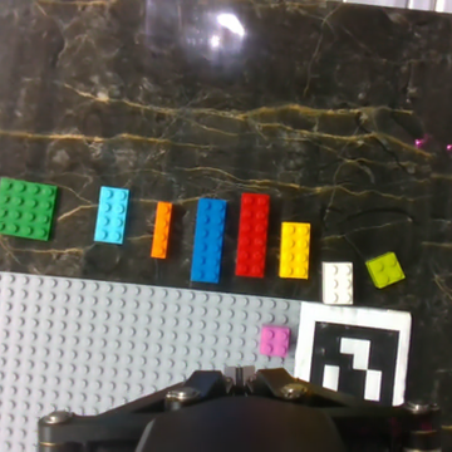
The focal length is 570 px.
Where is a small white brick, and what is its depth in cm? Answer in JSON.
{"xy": [337, 270], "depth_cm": 32.9}
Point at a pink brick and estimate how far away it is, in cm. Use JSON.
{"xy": [275, 334], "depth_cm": 32.9}
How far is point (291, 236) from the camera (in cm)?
32.9
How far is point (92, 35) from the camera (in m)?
0.336
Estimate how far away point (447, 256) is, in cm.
33.9
